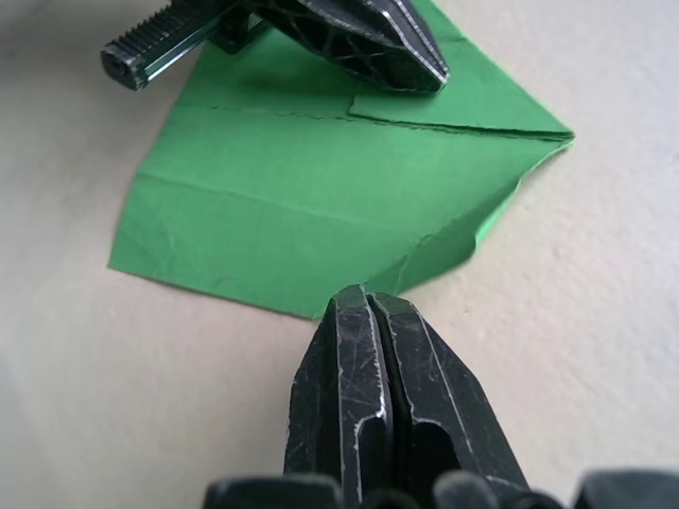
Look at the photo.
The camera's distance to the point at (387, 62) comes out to 13.3 centimeters.
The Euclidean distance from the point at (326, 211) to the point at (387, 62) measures 5.2 centimeters.
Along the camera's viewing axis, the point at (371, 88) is 14.6 centimeters out.
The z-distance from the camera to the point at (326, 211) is 13.6 centimeters.
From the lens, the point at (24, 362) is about 13.9 centimeters away.
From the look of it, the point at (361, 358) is 6.7 centimeters from the camera.
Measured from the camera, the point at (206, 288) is 13.7 centimeters away.
